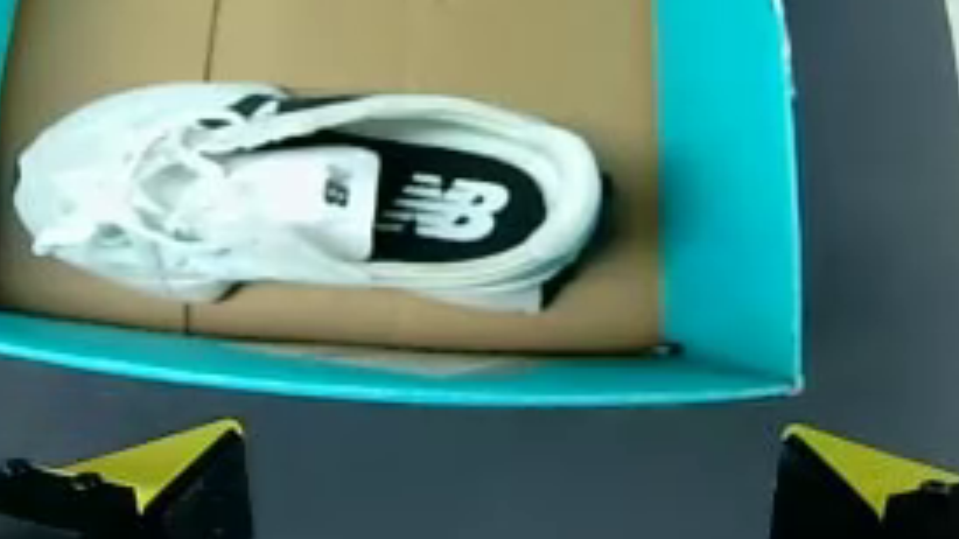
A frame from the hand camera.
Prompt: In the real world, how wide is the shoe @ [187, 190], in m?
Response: about 0.078 metres

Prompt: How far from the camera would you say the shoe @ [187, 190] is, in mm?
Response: about 296 millimetres

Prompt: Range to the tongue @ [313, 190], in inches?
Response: about 11.6 inches

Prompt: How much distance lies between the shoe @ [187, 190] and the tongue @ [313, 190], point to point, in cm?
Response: about 5.8 centimetres

